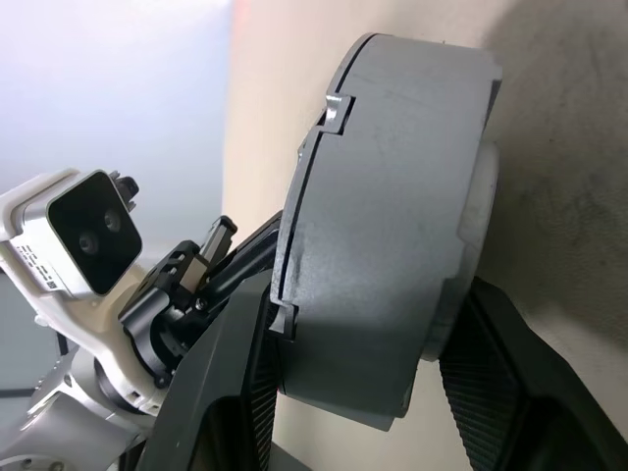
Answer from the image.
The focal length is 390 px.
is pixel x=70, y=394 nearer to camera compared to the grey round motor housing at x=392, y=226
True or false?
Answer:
false
